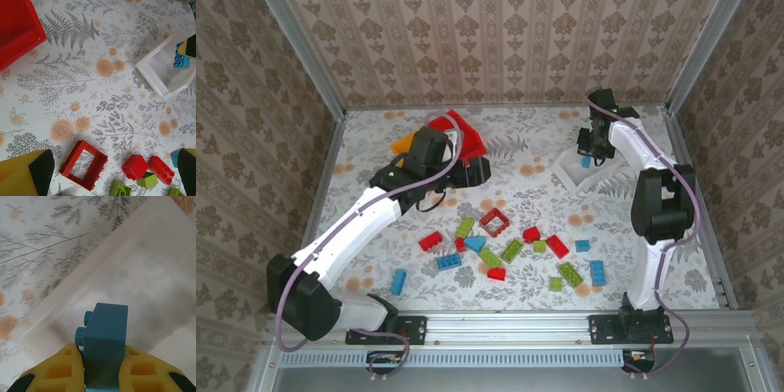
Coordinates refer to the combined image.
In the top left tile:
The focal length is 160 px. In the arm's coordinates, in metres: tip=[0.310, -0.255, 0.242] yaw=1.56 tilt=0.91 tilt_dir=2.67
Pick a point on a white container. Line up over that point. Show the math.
White container: pixel (160, 71)
Spot straight below the gripper: (53, 155)
Offset right in the image ≈ 0.275 m
Offset up in the image ≈ 0.227 m
Image right, in the arm's axes = (cos(yaw), sin(yaw)) = (cos(1.56), sin(1.56)) = (0.011, 1.000)
Image up, in the arm's axes = (-sin(yaw), cos(yaw)) = (-1.000, 0.011)
Move = offset right * image right + offset up * image up = 0.275 * (0.011, 1.000) + 0.227 * (-1.000, 0.011) = (-0.224, 0.277) m
New position = tip + move = (0.310, -0.255) + (-0.224, 0.277) = (0.086, 0.022) m
Length of the move = sqrt((-0.224)^2 + 0.277^2) = 0.356 m
Lined up before the move (within 0.02 m)? 0.356 >= 0.02, so no
